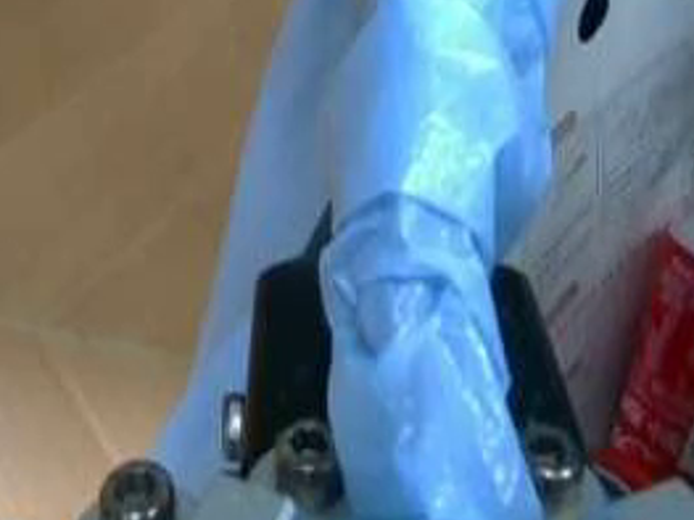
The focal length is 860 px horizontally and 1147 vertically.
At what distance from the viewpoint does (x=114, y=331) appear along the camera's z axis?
900 millimetres

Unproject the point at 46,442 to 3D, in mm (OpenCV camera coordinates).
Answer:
(-300, 136, 851)

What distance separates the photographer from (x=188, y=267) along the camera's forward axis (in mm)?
943

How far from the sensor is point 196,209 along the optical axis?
96.4 cm

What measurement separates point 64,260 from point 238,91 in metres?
0.25

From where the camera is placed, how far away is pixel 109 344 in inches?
35.25

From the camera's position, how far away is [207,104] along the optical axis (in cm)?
99.7

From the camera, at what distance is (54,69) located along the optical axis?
0.94 m

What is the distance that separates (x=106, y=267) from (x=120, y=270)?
1.4cm

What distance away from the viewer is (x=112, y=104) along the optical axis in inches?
37.70

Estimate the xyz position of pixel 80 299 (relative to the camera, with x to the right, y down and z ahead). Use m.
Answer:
(-0.279, 0.031, 0.896)

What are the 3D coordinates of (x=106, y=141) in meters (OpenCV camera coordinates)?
(-0.266, -0.099, 0.946)

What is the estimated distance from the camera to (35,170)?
911mm

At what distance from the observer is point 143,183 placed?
0.95m

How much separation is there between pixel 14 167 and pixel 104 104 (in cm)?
11.2
